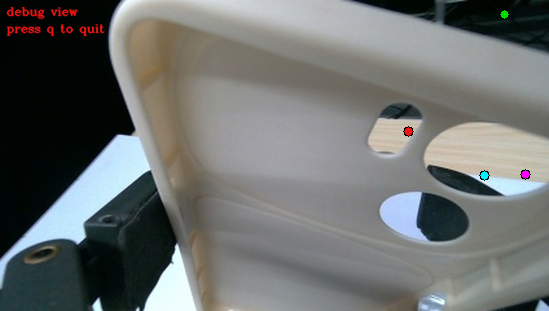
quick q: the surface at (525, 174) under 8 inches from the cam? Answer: No.
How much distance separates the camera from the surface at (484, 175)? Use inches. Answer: Roughly 11.4 inches.
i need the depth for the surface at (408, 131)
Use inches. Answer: Roughly 13.7 inches.
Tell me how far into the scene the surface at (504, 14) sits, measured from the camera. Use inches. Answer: Roughly 52.1 inches.
